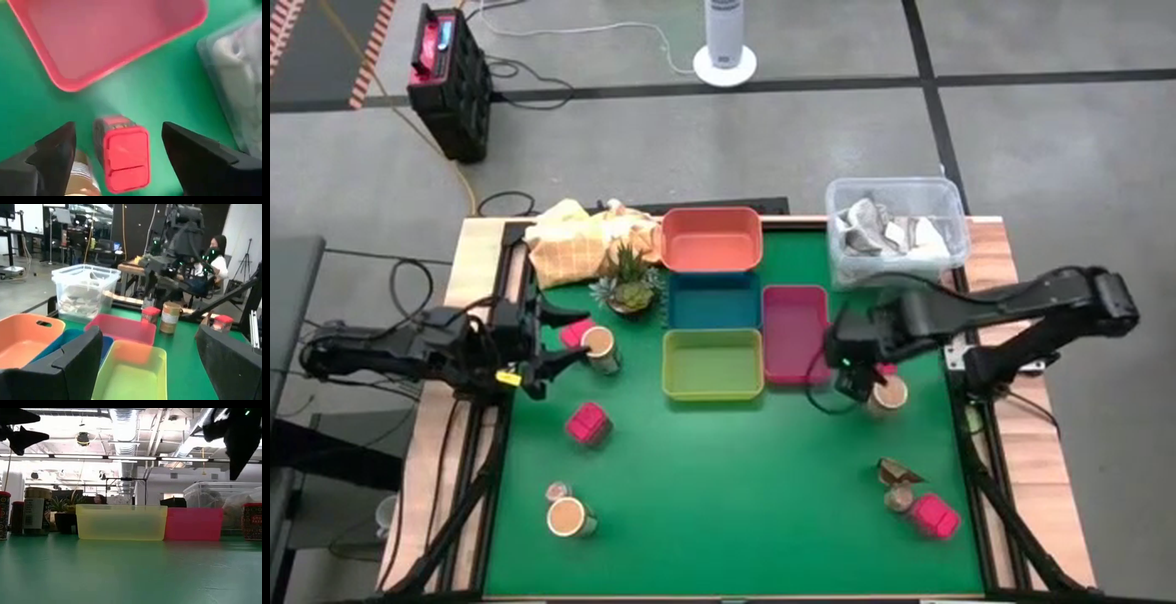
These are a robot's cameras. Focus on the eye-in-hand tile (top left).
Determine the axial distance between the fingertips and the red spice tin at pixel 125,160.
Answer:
24 mm
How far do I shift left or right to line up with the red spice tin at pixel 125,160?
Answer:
right 6 mm
